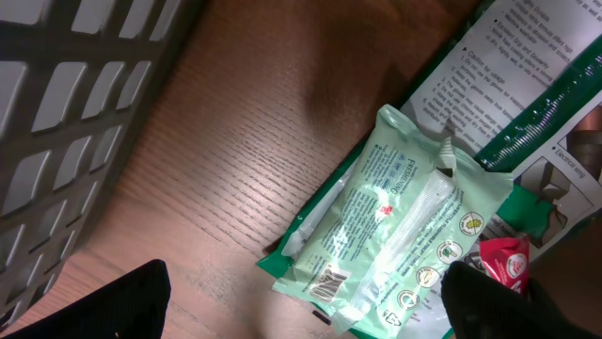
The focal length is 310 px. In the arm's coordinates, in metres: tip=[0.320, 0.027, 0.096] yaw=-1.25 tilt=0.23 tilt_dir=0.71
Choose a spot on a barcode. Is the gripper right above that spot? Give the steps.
Barcode: at (324, 281)
Spot straight below the gripper: (316, 181)
Offset right in the picture ≈ 0.007 m
Offset up in the picture ≈ -0.051 m
Picture right, in the arm's axes = (cos(yaw), sin(yaw)) = (cos(-1.25), sin(-1.25)) = (0.315, -0.949)
Picture up, in the arm's axes = (-sin(yaw), cos(yaw)) = (0.949, 0.315)
Move = offset right · picture right + offset up · picture up = 0.007 · (0.315, -0.949) + (-0.051) · (0.949, 0.315) = (-0.046, -0.023) m
Goal = tip + move = (0.320, 0.027) + (-0.046, -0.023) = (0.274, 0.004) m
Length of the move = √((-0.046)² + (-0.023)²) = 0.051 m
Lined up (within 0.02 m)? 0.051 ≥ 0.02, so no
